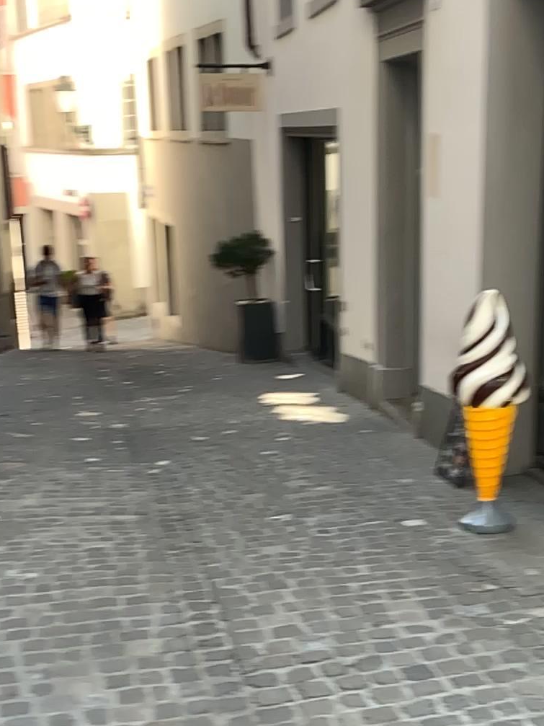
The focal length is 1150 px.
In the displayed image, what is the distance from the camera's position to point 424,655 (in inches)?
127

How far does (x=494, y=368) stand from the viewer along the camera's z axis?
183 inches

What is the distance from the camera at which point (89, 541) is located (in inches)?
181

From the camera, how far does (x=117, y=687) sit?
3132 mm

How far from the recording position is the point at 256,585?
156 inches

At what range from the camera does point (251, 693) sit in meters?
3.07

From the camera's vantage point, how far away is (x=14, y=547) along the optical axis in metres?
4.54
